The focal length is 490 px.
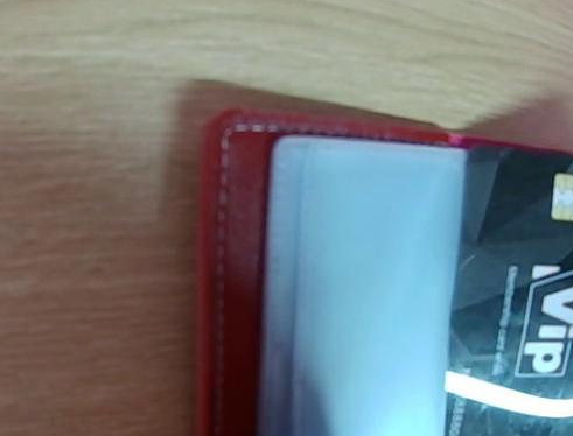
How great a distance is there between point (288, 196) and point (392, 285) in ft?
0.098

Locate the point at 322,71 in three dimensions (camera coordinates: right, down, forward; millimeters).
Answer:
(7, -28, 92)

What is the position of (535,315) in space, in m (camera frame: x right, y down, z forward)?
(0.061, 0.024, 0.107)

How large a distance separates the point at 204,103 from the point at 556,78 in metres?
0.109

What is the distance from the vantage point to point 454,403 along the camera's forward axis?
0.111m

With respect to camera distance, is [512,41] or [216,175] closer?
[216,175]

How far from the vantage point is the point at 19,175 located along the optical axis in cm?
6.9

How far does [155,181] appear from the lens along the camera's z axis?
0.080m

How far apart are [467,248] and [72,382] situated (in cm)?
8.6

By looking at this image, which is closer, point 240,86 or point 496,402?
point 240,86

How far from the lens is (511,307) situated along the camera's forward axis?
0.107 m

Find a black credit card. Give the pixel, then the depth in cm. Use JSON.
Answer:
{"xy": [532, 297], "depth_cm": 10.6}

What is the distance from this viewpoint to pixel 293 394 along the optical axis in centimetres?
9.0

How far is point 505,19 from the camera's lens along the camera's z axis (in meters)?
0.115

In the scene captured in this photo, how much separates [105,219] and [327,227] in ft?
0.127

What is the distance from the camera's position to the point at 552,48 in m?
0.126

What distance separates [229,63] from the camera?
3.27 inches
